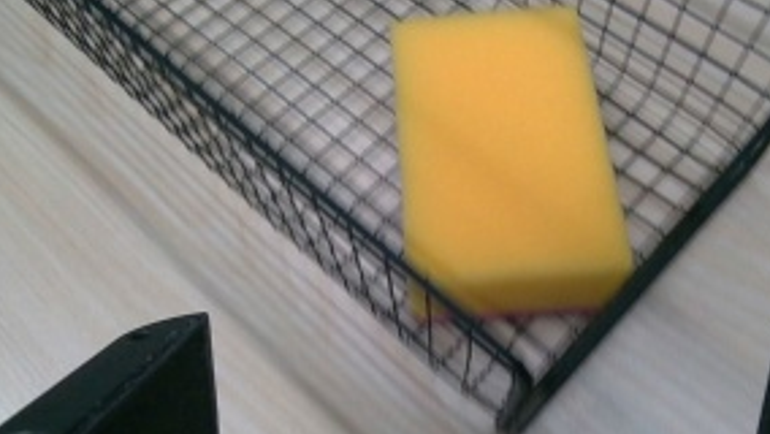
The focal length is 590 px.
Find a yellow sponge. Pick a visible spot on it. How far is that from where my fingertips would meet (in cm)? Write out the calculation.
Where the fingertips would meet: at (474, 327), depth ~ 11.2 cm
Yellow sponge: at (513, 215), depth ~ 18.5 cm
Ahead = object depth - fingertip depth = 18.5 - 11.2 = 7.3 cm
Right of the fingertips ~ 1.8 cm
Down from the fingertips ~ -3.1 cm
Distance = sqrt(ahead**2 + right**2 + down**2) = sqrt(7.3**2 + 1.8**2 + (-3.1)**2) = 8.1 cm
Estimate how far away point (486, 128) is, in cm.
19.8
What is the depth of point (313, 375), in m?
0.200
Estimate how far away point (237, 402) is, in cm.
19.7
